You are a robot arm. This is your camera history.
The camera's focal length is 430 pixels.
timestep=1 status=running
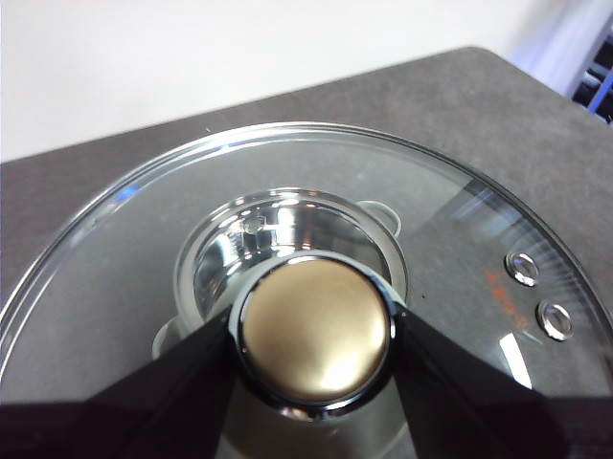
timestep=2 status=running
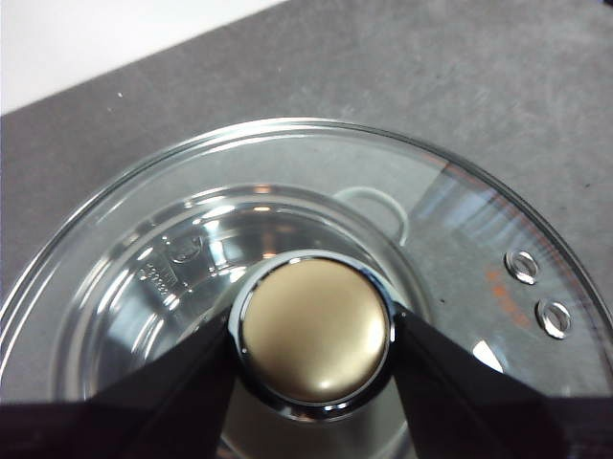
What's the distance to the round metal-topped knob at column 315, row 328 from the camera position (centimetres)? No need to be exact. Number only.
10
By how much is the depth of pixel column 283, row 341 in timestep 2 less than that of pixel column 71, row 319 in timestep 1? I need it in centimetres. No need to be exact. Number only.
43
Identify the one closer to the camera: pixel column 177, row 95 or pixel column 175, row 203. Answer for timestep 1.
pixel column 175, row 203
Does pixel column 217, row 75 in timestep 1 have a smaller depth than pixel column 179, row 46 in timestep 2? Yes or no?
no
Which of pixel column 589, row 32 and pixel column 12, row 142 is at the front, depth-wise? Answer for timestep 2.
pixel column 12, row 142
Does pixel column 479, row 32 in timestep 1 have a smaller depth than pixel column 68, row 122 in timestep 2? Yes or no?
no
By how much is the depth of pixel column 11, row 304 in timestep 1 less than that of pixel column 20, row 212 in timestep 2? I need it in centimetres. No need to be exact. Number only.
30
